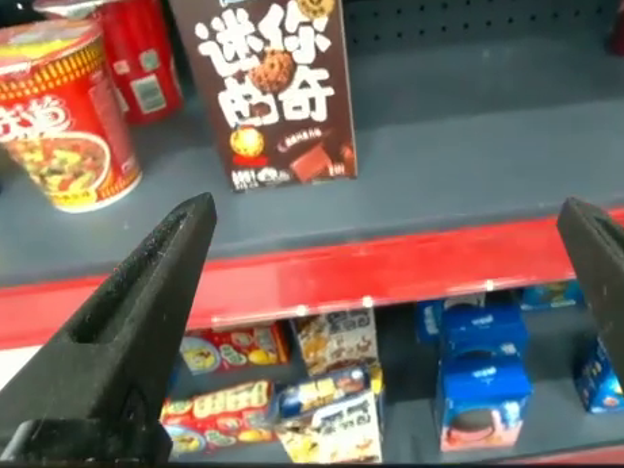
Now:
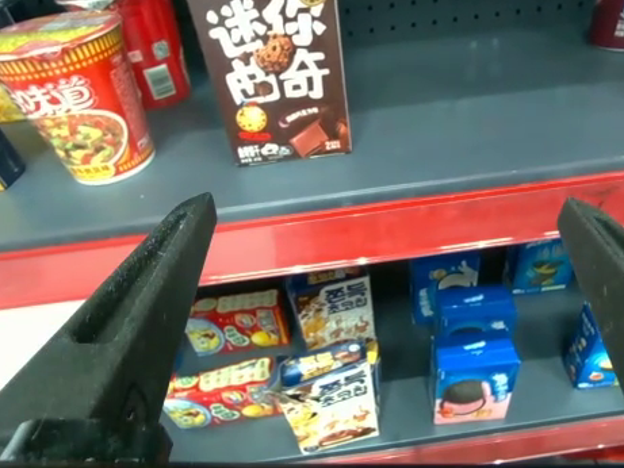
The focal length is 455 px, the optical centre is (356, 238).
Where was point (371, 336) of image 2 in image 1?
[374, 356]
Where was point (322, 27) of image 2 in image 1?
[327, 43]
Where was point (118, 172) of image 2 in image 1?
[100, 198]
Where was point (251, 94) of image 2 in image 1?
[246, 115]
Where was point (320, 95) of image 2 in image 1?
[323, 117]
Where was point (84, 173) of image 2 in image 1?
[62, 200]
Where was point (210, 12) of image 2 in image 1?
[199, 26]
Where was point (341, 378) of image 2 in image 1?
[344, 408]
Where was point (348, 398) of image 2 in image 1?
[350, 427]
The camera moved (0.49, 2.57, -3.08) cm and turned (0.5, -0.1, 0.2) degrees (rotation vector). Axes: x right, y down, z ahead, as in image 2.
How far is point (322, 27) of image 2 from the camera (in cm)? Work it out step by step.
Match in image 1: (327, 43)
Lens distortion: small
With the camera's turn undone = (327, 43) rotated by (-0.5, 0.1, -0.2) degrees = (327, 48)
Shift in y = 48 − 27 = 21 px
Pixels from centre = 48 − 238 = -190 px
Depth = (focal length × move down − pixels from centre × move ahead) / shift = (455 × 2.57 − (-190) × (-3.08)) / 21 = (1169.35 − 585.2) / 21 = 584.15 / 21 = 27.8 cm
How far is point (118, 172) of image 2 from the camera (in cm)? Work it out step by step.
Match in image 1: (100, 198)
Lens distortion: small
With the camera's turn undone = (100, 198) rotated by (-0.5, 0.1, -0.2) degrees = (101, 203)
Shift in y = 203 − 172 = 31 px
Pixels from centre = 203 − 238 = -35 px
Depth = (focal length × move down − pixels from centre × move ahead) / shift = (455 × 2.57 − (-35) × (-3.08)) / 31 = (1169.35 − 107.8) / 31 = 1061.55 / 31 = 34.2 cm
